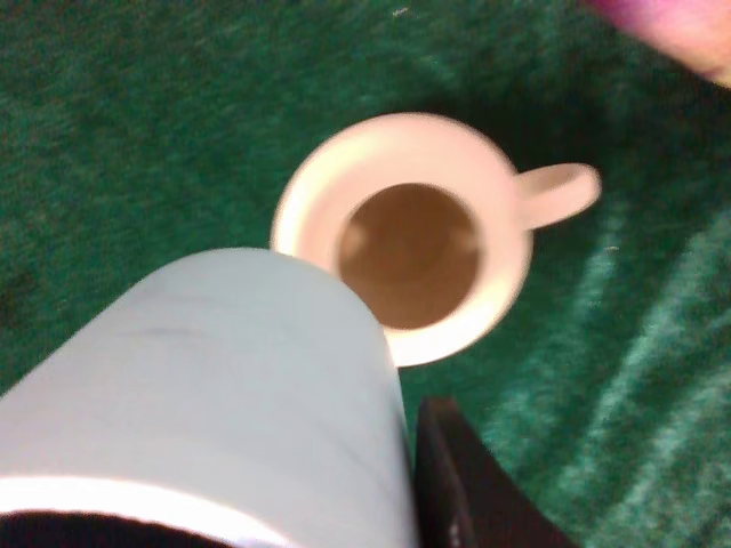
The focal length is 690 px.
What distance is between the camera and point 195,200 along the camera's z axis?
11.07 inches

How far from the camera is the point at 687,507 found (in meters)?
0.308

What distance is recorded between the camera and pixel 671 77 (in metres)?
0.268

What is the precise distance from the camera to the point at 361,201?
23.3 centimetres

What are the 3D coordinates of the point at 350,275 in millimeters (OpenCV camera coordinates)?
(-5, 2, 244)

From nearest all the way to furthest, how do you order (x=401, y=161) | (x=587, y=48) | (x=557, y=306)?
(x=401, y=161), (x=587, y=48), (x=557, y=306)

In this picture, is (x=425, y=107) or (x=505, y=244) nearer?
(x=505, y=244)

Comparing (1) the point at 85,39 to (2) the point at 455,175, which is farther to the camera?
(1) the point at 85,39

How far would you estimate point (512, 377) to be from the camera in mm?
296

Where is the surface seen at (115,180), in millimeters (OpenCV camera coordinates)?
(-100, -36, 280)

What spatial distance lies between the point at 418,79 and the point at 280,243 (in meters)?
0.089

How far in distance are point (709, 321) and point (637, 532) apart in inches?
3.94

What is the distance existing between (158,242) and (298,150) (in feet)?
0.227

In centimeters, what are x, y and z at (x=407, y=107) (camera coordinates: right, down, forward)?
(1.6, -6.4, 27.2)

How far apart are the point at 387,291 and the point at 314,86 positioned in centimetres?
8.7

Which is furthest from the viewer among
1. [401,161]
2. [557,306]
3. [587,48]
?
[557,306]

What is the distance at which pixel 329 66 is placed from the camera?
10.62 inches

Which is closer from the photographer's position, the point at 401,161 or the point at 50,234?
the point at 401,161

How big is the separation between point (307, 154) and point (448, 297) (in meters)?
0.085

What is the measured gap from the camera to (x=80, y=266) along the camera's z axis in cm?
28.7

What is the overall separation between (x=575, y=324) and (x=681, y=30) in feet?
0.387

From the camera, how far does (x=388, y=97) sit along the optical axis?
0.890ft

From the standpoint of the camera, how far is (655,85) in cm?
26.9
